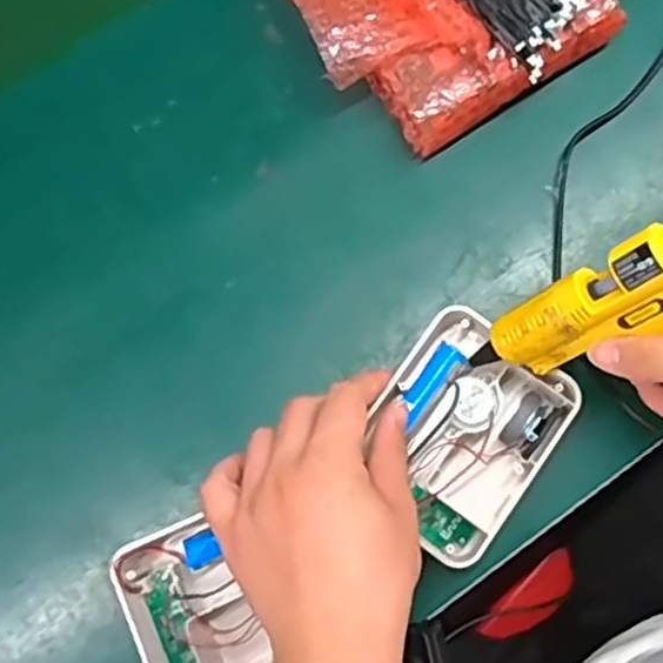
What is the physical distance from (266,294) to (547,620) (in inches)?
14.69

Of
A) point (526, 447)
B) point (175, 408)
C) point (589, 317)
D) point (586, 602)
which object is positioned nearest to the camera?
point (589, 317)

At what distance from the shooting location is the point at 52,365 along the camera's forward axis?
0.515 meters

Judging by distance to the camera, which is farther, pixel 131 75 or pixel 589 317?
pixel 131 75

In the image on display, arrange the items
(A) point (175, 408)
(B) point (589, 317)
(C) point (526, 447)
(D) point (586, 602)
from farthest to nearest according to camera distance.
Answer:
(D) point (586, 602), (A) point (175, 408), (C) point (526, 447), (B) point (589, 317)

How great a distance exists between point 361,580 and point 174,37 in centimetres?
39.4

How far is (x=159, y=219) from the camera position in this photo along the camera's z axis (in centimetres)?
52.5

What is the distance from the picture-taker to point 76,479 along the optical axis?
50.6 cm

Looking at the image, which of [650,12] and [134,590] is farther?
[650,12]

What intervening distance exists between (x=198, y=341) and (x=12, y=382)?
0.116 metres

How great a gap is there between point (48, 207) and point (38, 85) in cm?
9.9

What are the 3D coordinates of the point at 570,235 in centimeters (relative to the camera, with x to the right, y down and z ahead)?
(15.9, -6.4, 49.9)

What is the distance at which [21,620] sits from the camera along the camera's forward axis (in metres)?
0.491

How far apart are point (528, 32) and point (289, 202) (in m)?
0.189

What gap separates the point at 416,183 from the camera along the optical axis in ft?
1.690

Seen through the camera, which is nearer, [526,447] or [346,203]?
[526,447]

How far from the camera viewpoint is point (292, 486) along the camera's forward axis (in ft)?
1.304

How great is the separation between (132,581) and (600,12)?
45.0cm

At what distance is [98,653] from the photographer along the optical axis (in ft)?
1.589

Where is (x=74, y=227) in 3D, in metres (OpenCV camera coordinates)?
(-0.164, -0.068, 0.529)

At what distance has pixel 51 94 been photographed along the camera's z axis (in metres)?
0.562

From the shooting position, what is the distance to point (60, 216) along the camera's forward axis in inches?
20.89

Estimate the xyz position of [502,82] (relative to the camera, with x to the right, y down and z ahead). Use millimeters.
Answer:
(110, -160, 486)
